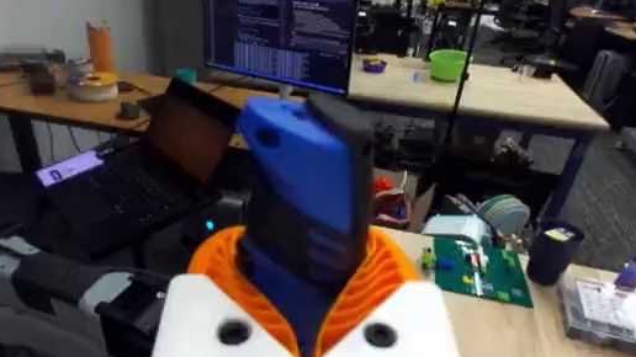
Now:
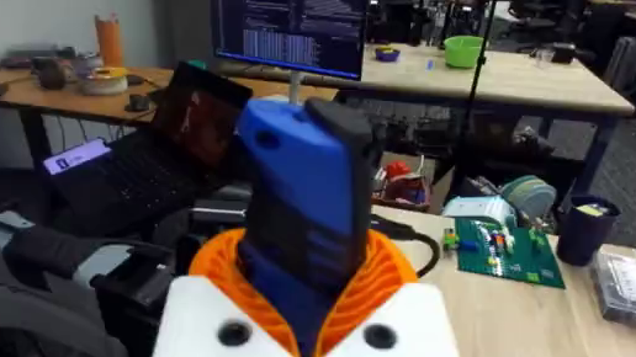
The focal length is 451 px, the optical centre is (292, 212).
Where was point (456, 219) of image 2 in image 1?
[435, 238]
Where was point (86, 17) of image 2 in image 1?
[78, 23]
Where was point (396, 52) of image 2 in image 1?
[383, 63]
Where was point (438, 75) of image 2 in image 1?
[423, 87]
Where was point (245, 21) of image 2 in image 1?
[237, 34]
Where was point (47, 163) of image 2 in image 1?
[40, 174]
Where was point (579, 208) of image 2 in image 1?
[548, 233]
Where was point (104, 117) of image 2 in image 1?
[94, 125]
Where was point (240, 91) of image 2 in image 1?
[232, 112]
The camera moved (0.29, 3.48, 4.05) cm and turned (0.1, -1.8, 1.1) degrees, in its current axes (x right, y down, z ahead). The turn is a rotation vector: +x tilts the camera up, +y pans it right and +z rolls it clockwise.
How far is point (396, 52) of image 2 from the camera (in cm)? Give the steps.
In image 1: (383, 63)
Lens distortion: small
Corrected for the turn = (383, 63) rotated by (-0.1, 1.8, -1.1) degrees = (395, 61)
Disparity in y = 61 - 52 = 9 px, too small to triangulate
Depth: about 235.7 cm
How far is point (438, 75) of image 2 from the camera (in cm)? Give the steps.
In image 1: (423, 87)
Lens distortion: small
Corrected for the turn = (423, 87) rotated by (-0.1, 1.8, -1.1) degrees = (436, 84)
Disparity in y = 84 - 75 = 9 px, too small to triangulate
Depth: about 215.4 cm
